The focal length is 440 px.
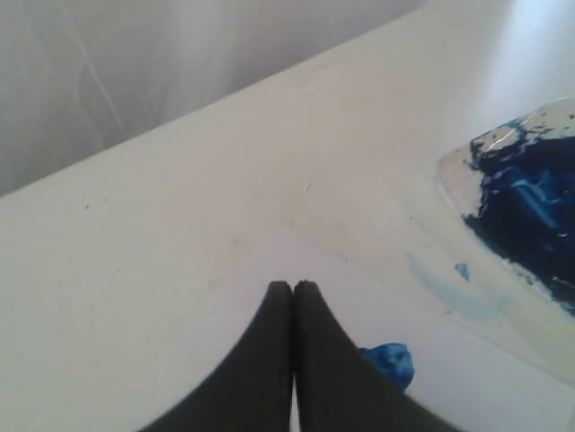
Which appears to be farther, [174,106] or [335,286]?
[174,106]

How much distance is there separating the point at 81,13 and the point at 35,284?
296mm

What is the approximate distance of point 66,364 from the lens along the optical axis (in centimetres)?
38.8

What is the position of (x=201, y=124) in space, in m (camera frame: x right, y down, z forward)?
(-0.118, -0.099, 0.617)

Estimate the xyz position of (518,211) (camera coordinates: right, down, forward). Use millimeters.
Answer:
(227, 16, 436)

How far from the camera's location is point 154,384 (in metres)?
0.372

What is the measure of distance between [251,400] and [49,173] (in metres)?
0.606

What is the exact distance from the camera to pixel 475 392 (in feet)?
1.143

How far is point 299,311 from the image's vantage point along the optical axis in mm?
97

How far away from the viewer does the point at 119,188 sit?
21.31 inches

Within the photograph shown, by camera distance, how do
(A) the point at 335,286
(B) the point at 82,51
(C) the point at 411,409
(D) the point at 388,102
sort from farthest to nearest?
(D) the point at 388,102
(B) the point at 82,51
(A) the point at 335,286
(C) the point at 411,409

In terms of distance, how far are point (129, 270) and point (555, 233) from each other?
0.414 m

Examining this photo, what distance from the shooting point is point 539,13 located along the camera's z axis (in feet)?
2.370

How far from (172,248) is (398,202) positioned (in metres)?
0.247

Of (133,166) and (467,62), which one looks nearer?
(133,166)

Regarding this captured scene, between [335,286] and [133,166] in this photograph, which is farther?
[133,166]

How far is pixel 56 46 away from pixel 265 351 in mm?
526

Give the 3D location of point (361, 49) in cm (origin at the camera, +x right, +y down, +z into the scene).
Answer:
(12.1, -23.5, 71.1)

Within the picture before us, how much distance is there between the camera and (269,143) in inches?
22.47

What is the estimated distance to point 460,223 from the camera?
44.3 cm

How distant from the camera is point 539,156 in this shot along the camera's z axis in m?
0.477

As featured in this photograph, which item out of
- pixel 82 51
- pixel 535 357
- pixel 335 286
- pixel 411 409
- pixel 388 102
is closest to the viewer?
pixel 411 409

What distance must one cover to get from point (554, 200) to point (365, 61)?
352mm
